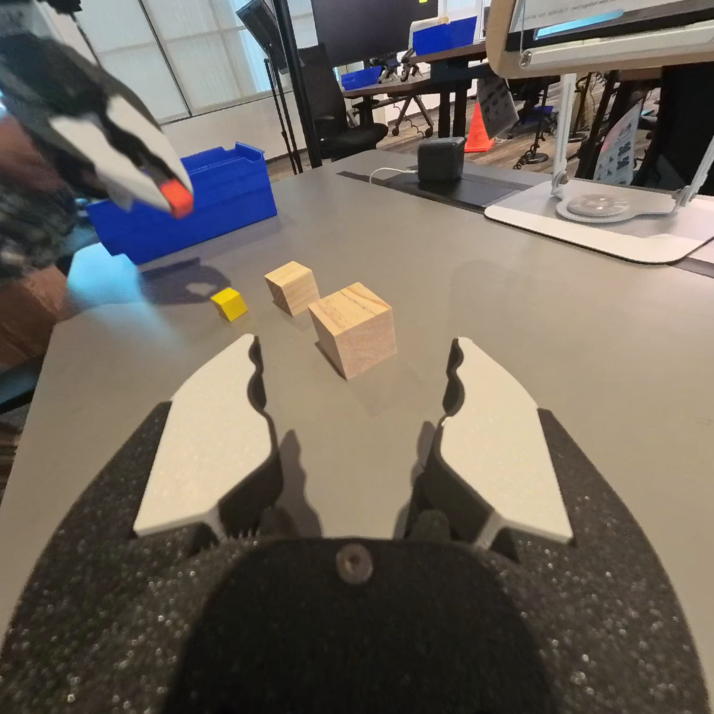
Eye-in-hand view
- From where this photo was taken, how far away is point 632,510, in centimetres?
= 15.5
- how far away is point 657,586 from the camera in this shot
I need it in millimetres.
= 51
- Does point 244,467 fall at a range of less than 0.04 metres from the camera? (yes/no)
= no
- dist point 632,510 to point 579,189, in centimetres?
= 45.2
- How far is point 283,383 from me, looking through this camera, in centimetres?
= 26.0
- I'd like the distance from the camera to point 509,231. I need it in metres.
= 0.383
